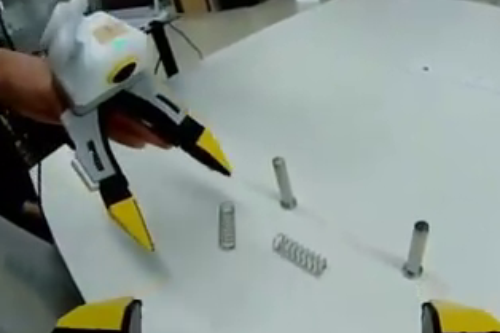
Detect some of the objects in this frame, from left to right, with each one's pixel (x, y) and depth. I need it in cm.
metal spring: [226, 230], 32.4 cm
metal bolt: [287, 199], 33.1 cm
metal spring: [308, 260], 27.9 cm
metal bolt: [413, 266], 23.9 cm

